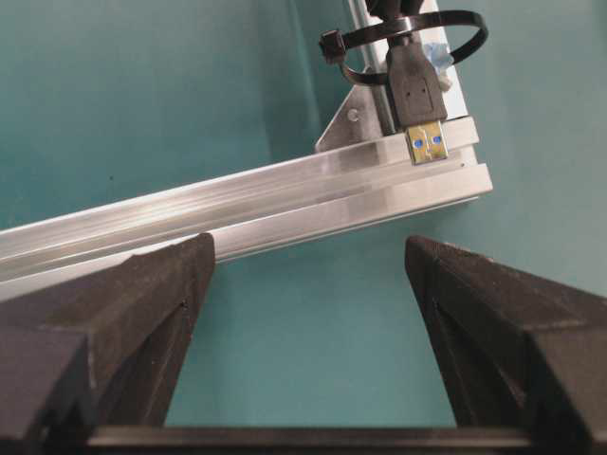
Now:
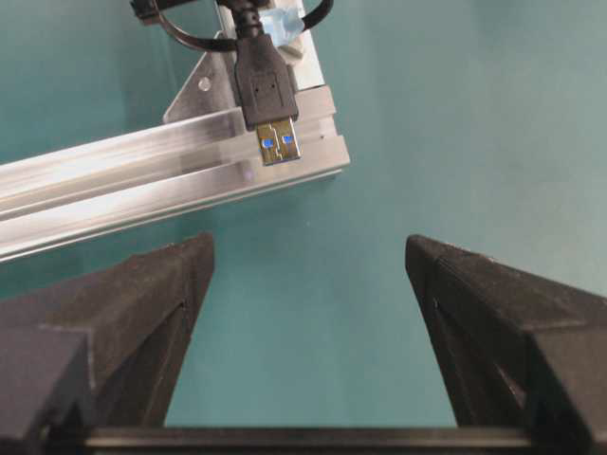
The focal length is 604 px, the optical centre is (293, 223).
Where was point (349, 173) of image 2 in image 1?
[487, 202]
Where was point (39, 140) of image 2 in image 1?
[194, 165]
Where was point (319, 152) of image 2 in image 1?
[459, 178]
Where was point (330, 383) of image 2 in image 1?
hidden
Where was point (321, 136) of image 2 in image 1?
[462, 165]
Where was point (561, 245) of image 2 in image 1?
out of view
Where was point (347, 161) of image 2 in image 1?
[490, 188]
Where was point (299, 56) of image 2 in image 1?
[445, 88]
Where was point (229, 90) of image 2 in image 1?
[376, 120]
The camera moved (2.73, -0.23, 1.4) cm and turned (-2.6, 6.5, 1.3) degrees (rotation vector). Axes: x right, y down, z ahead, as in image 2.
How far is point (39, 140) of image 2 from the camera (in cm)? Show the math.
Same point in image 1: (194, 165)
Lens distortion: small
With the camera's turn undone = (194, 165) rotated by (2.6, -6.5, -1.3) degrees = (120, 138)
Disparity in x = 120 - 39 = 81 px
Pixels from centre = 120 - 293 = -173 px
Depth = (focal length * move right - pixels from centre * move ahead) / disparity = (604 * 2.73 - (-173) * 1.4) / 81 = (1648.92 - (-242.2)) / 81 = 1891.12 / 81 = 23.3 cm
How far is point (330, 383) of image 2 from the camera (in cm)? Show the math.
Same point in image 1: hidden, so can't triangulate
Estimated depth ~ 23.6 cm
